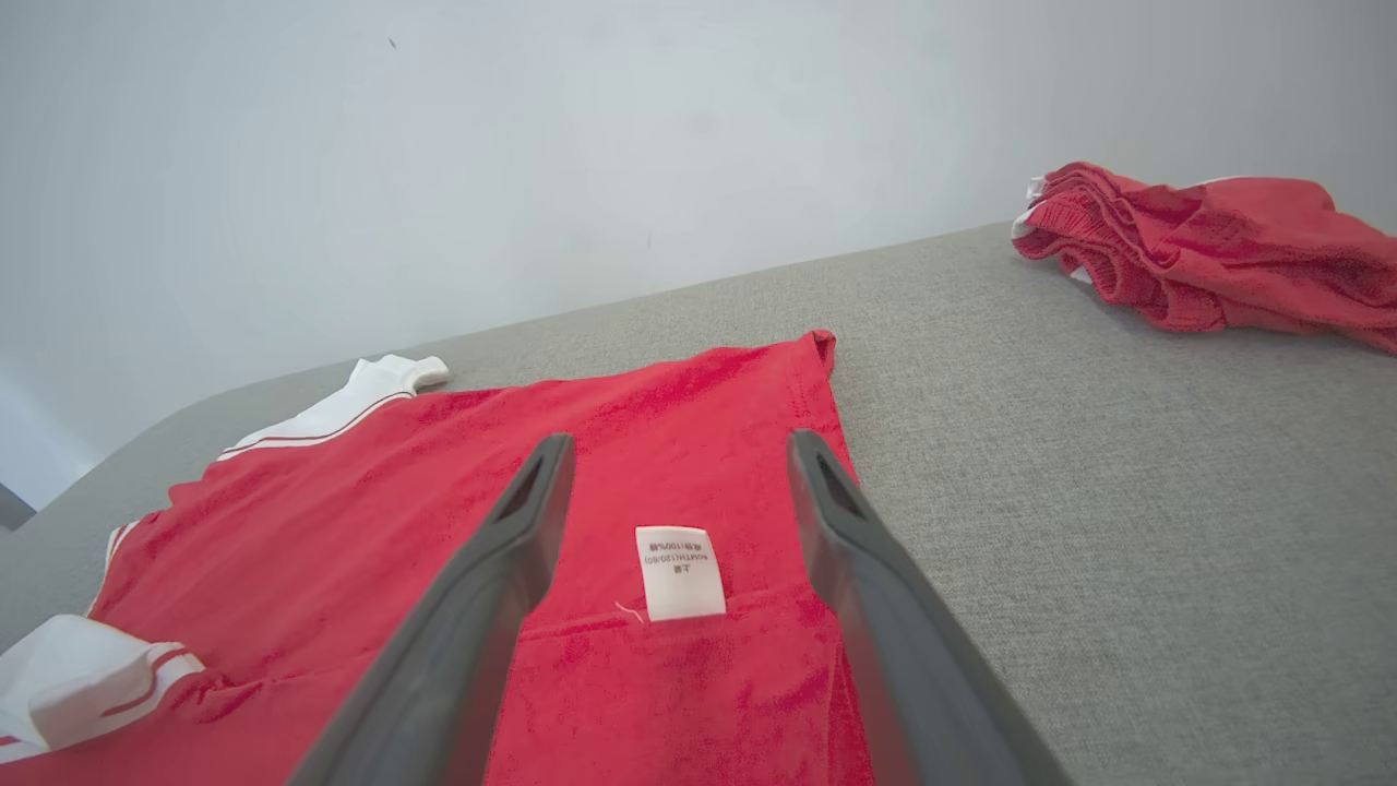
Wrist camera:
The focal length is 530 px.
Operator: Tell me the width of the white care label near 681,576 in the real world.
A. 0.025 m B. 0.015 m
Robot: A
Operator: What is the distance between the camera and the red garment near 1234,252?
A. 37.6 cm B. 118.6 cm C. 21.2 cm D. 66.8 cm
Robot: C
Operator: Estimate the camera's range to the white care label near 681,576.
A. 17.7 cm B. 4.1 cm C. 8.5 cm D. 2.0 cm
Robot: A
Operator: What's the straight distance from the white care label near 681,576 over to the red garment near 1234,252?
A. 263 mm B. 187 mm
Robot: A
